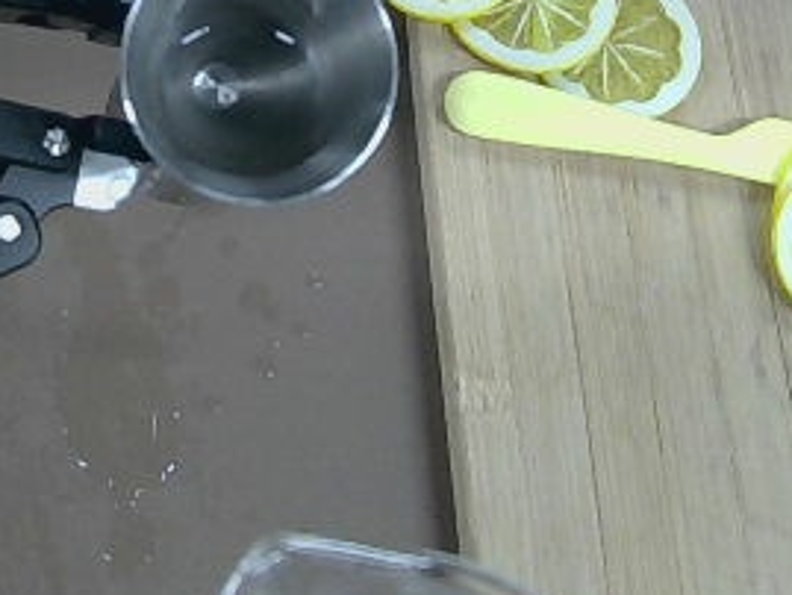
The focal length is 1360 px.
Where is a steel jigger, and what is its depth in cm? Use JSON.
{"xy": [263, 63], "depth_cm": 26.2}
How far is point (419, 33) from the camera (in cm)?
47.1
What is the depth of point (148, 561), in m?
0.425
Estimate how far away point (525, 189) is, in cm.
45.4
